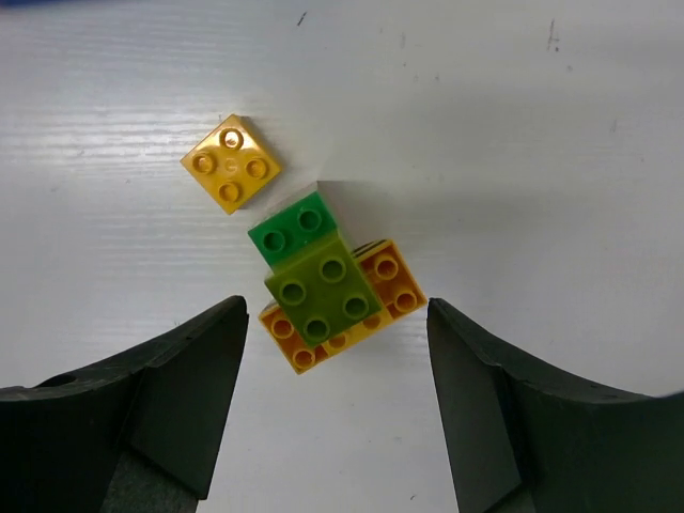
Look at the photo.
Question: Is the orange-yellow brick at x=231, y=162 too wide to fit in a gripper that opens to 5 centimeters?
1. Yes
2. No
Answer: 2

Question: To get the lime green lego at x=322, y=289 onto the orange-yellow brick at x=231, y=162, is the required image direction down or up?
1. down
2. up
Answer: 2

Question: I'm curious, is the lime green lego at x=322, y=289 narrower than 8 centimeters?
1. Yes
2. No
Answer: 1

